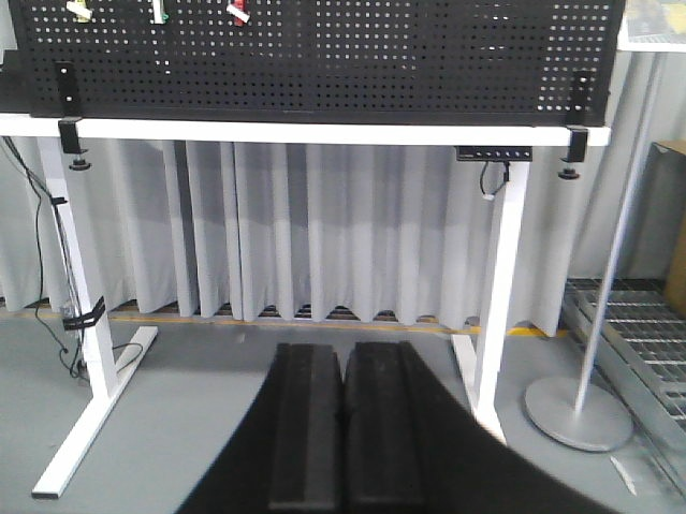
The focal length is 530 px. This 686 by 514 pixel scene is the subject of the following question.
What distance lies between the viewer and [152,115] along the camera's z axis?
3.015 feet

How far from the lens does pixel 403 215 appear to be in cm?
171.9

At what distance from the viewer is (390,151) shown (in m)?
1.657

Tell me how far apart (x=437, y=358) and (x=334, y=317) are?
39.4 cm

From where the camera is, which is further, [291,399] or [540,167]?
[540,167]

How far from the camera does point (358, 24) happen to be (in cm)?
85.3

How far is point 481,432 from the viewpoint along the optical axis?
0.271 ft

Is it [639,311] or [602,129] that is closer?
[602,129]

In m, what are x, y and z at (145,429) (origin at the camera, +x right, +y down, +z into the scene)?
(-0.523, 0.458, 1.433)

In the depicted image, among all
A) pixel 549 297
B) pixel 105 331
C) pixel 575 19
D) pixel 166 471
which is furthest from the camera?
pixel 549 297

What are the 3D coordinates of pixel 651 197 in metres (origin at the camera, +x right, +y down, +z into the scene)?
(1.063, -0.205, 1.844)

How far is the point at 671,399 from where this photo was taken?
130.9 cm

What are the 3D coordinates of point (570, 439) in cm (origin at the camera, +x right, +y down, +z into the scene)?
(57.9, 46.5, 138.0)

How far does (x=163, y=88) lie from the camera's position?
899 mm

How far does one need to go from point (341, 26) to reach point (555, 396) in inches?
46.84

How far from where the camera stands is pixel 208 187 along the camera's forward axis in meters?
1.703

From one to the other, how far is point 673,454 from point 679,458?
25 mm

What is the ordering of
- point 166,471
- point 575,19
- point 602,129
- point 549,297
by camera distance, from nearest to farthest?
point 575,19 → point 602,129 → point 166,471 → point 549,297

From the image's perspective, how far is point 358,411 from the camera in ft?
0.292

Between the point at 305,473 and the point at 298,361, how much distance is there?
0.033 meters

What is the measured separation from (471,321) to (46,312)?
154.0 cm

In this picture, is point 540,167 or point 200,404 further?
point 540,167

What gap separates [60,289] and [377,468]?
6.755 ft
